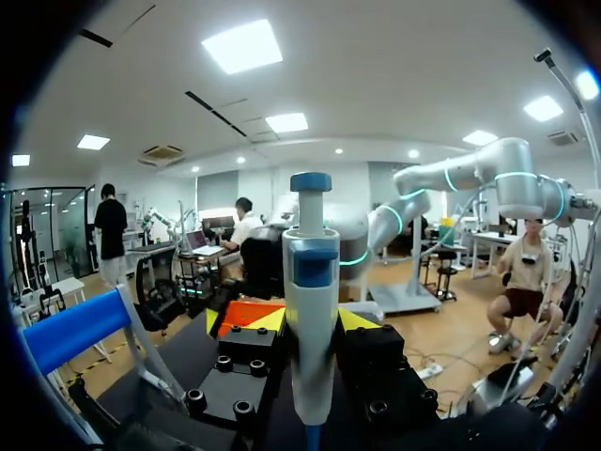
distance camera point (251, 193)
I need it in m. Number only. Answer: 5.51
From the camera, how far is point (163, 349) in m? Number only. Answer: 0.41
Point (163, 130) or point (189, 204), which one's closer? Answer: point (163, 130)
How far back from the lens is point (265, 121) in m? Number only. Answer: 2.78
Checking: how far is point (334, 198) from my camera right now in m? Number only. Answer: 5.29
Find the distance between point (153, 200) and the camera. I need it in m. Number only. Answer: 3.94
